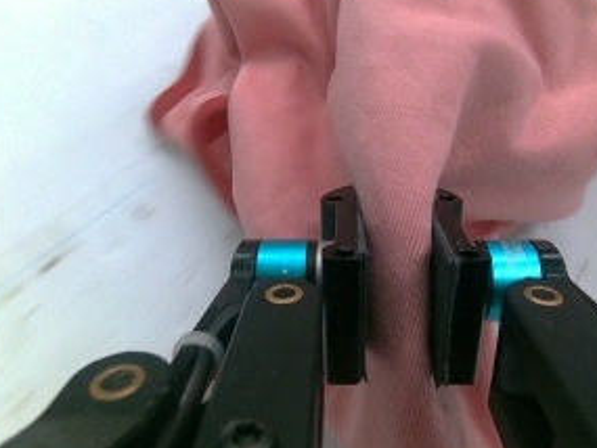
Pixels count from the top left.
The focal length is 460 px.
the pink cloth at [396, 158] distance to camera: 9.0 centimetres
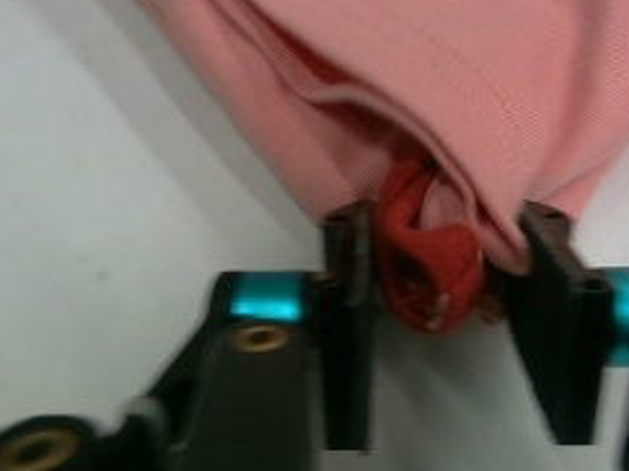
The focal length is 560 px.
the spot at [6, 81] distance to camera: 14.2 centimetres
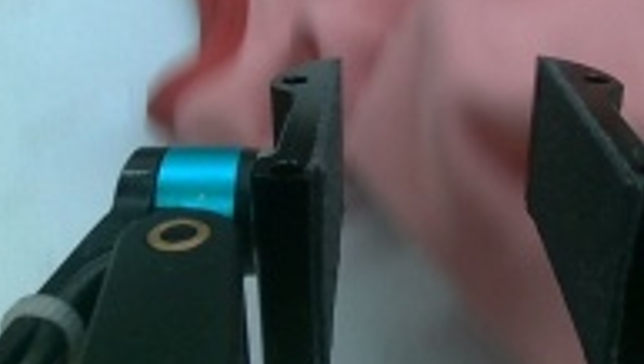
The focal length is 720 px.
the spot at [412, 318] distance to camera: 15.6 centimetres
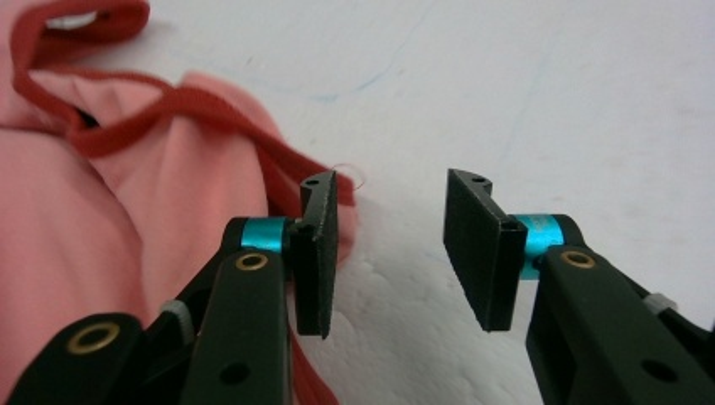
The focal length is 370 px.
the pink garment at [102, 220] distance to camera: 12.7 centimetres
